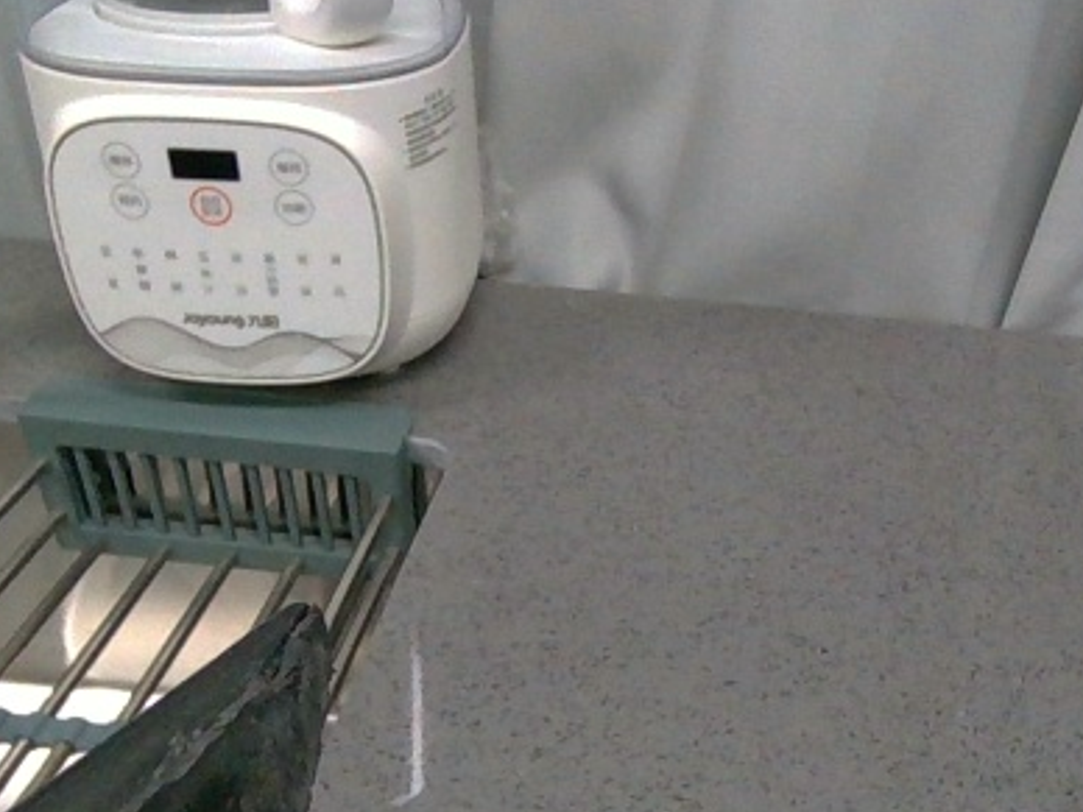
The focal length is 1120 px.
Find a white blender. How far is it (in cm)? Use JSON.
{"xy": [247, 59], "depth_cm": 48.6}
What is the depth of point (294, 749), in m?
0.090
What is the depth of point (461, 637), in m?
0.445
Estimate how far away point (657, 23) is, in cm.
64.6
